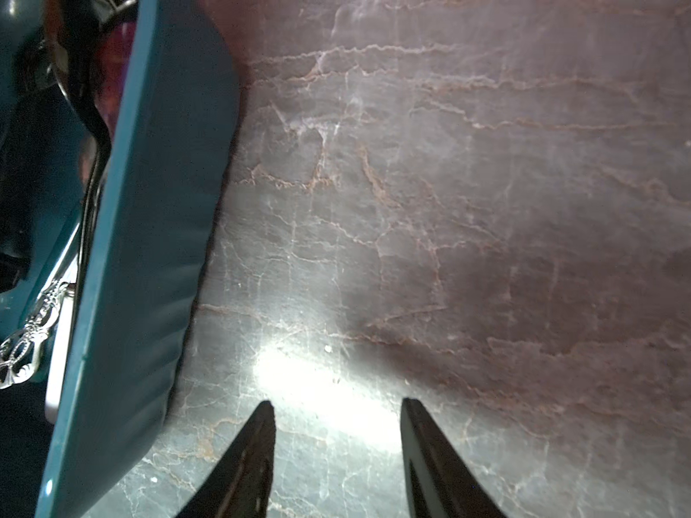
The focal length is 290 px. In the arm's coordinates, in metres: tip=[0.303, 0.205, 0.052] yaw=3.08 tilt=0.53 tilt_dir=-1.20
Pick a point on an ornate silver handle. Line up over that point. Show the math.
Ornate silver handle: pixel (24, 345)
Going straight down, the gripper lands at: (360, 371)
Error right in the image: about -0.192 m
Error up in the image: about 0.000 m
Image right, in the arm's axes = (cos(yaw), sin(yaw)) = (cos(3.08), sin(3.08)) = (-0.998, 0.062)
Image up, in the arm's axes = (-sin(yaw), cos(yaw)) = (-0.062, -0.998)
Move = error right * image right + error up * image up = -0.192 * (-0.998, 0.062) + 0.000 * (-0.062, -0.998) = (0.192, -0.012) m
Goal = tip + move = (0.303, 0.205) + (0.192, -0.012) = (0.495, 0.193) m
Distance to move = sqrt(0.192^2 + (-0.012)^2) = 0.192 m
Lined up before the move (within 0.02 m)? 0.192 >= 0.02, so no
